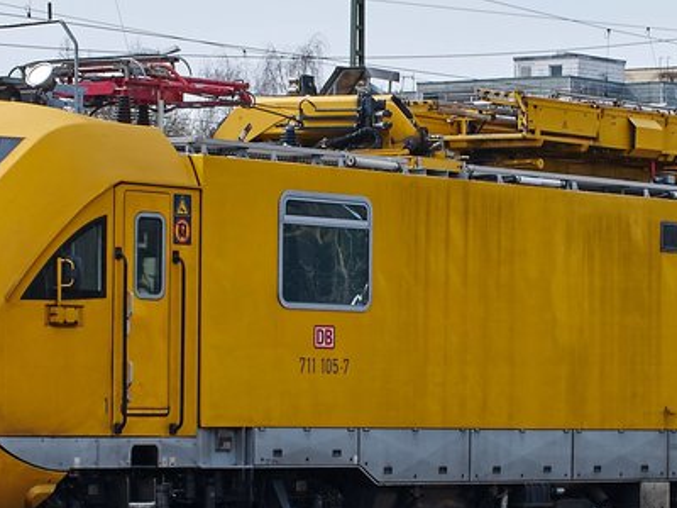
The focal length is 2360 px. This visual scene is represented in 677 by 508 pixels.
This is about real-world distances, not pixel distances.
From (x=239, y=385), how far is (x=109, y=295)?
130 cm

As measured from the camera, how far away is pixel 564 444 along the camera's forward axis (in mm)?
19593

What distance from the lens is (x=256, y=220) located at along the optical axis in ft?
57.8

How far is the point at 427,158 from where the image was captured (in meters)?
19.2

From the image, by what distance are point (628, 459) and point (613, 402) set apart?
1.74 feet

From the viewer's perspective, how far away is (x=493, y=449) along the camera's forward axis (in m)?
19.1

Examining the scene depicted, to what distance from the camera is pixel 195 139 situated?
695 inches

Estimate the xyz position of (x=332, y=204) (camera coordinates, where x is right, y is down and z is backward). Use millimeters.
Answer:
(-44, -382, -18078)

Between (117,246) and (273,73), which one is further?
(273,73)

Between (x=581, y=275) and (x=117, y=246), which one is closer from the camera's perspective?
(x=117, y=246)

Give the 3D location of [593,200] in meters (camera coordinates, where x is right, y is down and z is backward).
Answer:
(2.16, -0.45, -19.96)

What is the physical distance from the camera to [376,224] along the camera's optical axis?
60.2 ft

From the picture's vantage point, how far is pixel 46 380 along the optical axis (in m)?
16.4

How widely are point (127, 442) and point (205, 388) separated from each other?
76 cm

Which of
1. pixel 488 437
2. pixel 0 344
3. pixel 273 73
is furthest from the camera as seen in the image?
pixel 273 73

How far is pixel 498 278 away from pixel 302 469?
2.43 metres

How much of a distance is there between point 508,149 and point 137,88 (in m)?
3.80

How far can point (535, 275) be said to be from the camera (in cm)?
1953

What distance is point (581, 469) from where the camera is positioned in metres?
19.7

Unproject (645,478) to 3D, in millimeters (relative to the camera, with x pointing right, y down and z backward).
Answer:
(2651, 1937, -20238)

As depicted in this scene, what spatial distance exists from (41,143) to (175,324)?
5.45ft

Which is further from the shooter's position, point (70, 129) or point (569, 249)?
point (569, 249)

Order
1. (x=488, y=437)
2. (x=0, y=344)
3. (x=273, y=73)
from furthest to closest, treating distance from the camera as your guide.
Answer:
(x=273, y=73) → (x=488, y=437) → (x=0, y=344)
